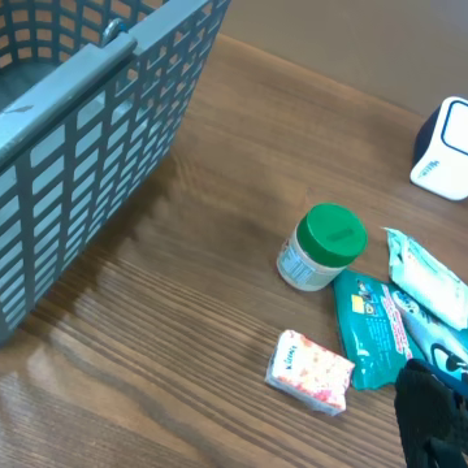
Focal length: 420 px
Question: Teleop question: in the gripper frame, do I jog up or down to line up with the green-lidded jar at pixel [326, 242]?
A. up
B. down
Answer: B. down

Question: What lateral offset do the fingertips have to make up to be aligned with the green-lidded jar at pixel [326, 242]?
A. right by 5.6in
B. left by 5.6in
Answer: A. right by 5.6in

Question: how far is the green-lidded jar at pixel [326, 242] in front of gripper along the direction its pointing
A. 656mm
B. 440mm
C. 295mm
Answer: C. 295mm

